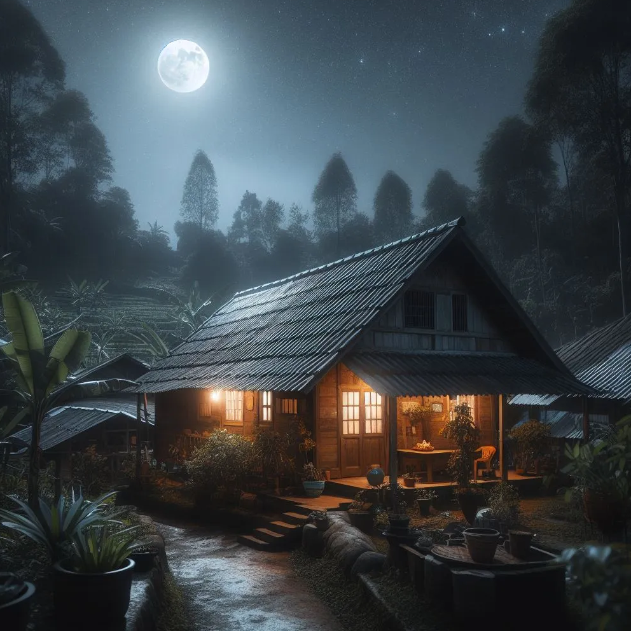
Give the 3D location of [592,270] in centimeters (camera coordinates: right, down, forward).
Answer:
(1926, -312, 4381)

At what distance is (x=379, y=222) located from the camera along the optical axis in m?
73.6

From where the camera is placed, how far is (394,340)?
1535 centimetres

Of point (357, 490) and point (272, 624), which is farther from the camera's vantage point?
point (357, 490)

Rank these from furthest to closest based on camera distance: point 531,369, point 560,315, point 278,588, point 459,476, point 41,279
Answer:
point 41,279, point 560,315, point 531,369, point 459,476, point 278,588

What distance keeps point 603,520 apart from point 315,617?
389cm

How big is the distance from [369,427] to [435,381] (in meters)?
2.80

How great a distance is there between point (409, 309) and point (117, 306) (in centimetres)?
5052

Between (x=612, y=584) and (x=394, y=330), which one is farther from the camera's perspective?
(x=394, y=330)

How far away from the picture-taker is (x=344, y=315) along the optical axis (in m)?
15.2

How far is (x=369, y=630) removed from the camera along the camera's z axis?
7672mm

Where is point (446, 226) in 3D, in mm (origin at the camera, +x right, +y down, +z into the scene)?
(3276, -2240, 15775)

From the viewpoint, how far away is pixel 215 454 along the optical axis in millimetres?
14870

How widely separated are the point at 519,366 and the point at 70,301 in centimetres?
5034

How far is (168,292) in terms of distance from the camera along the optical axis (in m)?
67.3

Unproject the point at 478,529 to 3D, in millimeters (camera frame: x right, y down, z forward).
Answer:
(1979, 2596, 7628)

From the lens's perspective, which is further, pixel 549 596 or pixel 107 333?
pixel 107 333

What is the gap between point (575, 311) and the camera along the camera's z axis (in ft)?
145

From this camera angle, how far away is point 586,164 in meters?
49.9

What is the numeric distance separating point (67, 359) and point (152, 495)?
8.11 metres

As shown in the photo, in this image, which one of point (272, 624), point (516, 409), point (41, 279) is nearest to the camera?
point (272, 624)

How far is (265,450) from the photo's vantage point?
14229 millimetres

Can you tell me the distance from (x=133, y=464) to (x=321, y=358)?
1197cm
